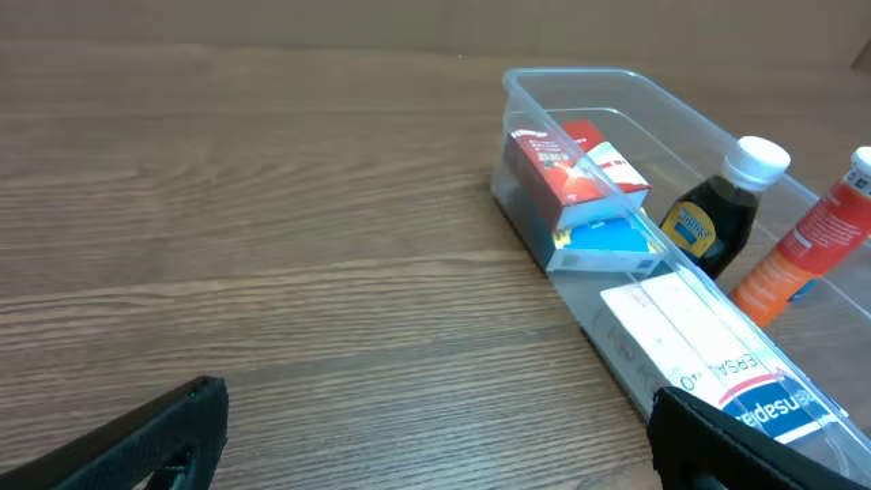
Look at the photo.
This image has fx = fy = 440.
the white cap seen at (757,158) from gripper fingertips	10.1in
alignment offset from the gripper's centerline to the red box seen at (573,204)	right 3.5in, down 1.2in
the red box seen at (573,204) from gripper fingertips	8.6in
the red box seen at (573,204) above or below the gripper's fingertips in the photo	above
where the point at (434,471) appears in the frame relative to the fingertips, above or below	below
